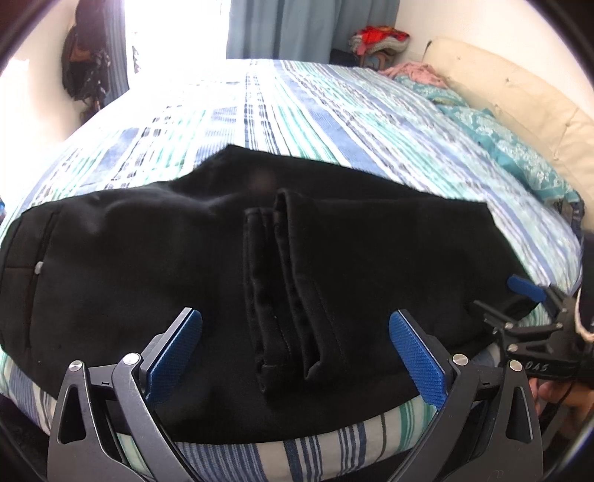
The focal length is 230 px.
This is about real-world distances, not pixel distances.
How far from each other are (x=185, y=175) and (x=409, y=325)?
0.227 metres

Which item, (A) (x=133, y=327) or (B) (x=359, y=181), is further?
(B) (x=359, y=181)

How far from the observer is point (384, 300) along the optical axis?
155 millimetres

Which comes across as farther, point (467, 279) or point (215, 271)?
point (467, 279)

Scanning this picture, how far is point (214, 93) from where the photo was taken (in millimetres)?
504

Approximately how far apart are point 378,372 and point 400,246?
0.354 feet

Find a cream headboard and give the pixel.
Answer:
(520,96)

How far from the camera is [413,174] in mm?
329

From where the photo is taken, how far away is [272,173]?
8.20 inches

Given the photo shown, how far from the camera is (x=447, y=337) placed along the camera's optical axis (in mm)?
136

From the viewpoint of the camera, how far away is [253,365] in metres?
0.116

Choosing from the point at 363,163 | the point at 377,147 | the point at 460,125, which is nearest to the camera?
the point at 363,163

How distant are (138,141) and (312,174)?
329mm

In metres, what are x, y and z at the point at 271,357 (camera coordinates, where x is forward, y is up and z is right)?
(0.108, -0.058, -0.011)

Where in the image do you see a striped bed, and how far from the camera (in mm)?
[297,104], 479 mm

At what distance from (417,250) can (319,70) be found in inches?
49.82

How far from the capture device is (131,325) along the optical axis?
0.114 meters

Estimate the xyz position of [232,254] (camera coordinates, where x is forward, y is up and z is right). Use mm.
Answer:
(160, -6, -44)

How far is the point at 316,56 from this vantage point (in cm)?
161.3
